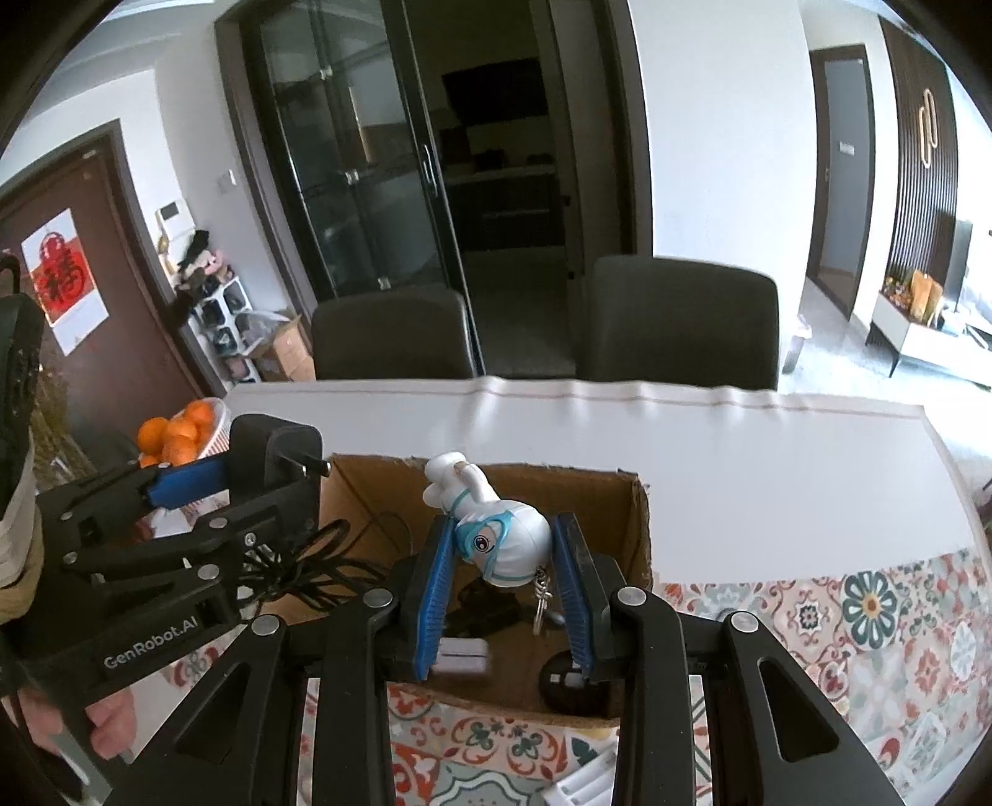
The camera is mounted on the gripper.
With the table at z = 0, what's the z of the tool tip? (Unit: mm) 226 mm
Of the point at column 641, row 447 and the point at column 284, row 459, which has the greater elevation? the point at column 284, row 459
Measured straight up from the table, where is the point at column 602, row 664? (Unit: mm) 261 mm
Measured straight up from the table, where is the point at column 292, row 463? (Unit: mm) 252 mm
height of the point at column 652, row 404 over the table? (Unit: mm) 0 mm
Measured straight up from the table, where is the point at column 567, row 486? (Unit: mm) 143 mm
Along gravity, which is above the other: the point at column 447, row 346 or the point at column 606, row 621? the point at column 606, row 621
